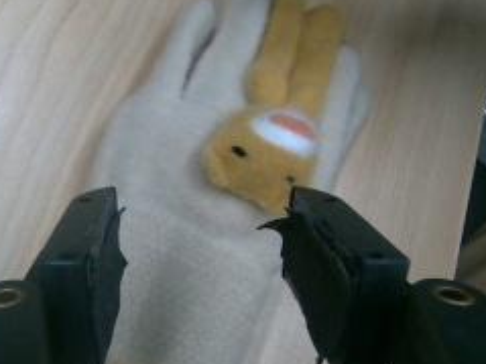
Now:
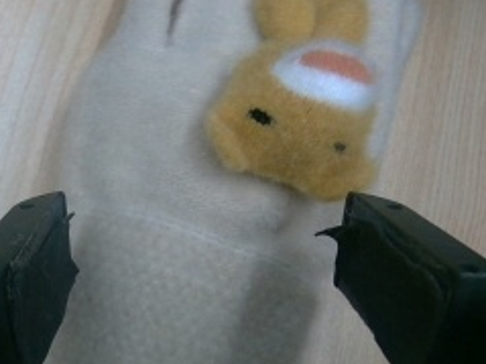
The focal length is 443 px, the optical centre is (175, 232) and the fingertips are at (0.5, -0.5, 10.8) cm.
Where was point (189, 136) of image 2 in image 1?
[189, 160]
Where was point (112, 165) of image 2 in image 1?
[133, 174]
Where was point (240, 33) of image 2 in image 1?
[233, 97]
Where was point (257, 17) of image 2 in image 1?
[246, 87]
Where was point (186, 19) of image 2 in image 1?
[196, 82]
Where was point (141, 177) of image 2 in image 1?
[152, 184]
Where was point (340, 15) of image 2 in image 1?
[304, 94]
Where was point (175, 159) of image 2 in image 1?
[178, 174]
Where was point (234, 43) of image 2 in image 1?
[228, 103]
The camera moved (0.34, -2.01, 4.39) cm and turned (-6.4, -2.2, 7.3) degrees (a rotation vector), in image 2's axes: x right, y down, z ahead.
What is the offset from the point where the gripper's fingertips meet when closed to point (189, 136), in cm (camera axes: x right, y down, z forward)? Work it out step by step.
Match in image 1: (189, 160)
Lens distortion: small
With the camera's turn undone = (189, 160) rotated by (6.4, 2.2, -7.3) degrees = (194, 106)
Parallax in y = 106 - 136 = -30 px
Pixels from centre = 106 - 232 = -126 px
Depth = (focal length × move down - pixels from centre × move ahead) / parallax = (443 × (-2.01) - (-126) × 4.39) / (-30) = (-890.43 - (-553.14)) / (-30) = -337.29 / (-30) = 11.2 cm
Right of the camera = (x - centre x) × depth / focal length = (189 - 175) × 11.2 / 443 = 0.4 cm
Down from the camera = (y - centre y) × depth / focal length = (136 - 232) × 11.2 / 443 = -2.4 cm
Offset = (right, down, depth) - fingertips = (0.4, -2.4, 11.2) - (0.5, -0.5, 10.8) = (-0.1, -1.9, 0.4) cm
Between the fingers? maybe
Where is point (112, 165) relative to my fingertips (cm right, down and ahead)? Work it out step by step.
Match in image 1: (133, 174)
Lens distortion: small
With the camera's turn undone = (133, 174) rotated by (6.4, 2.2, -7.3) degrees = (139, 128)
Parallax in y = 128 - 165 = -37 px
Pixels from centre = 128 - 232 = -104 px
Depth = (focal length × move down - pixels from centre × move ahead) / parallax = (443 × (-2.01) - (-104) × 4.39) / (-37) = (-890.43 - (-456.56)) / (-37) = -433.87 / (-37) = 11.7 cm
Right of the camera = (x - centre x) × depth / focal length = (112 - 175) × 11.7 / 443 = -1.7 cm
Down from the camera = (y - centre y) × depth / focal length = (165 - 232) × 11.7 / 443 = -1.8 cm
Offset = (right, down, depth) - fingertips = (-1.7, -1.8, 11.7) - (0.5, -0.5, 10.8) = (-2.2, -1.3, 0.9) cm
Between the fingers? maybe
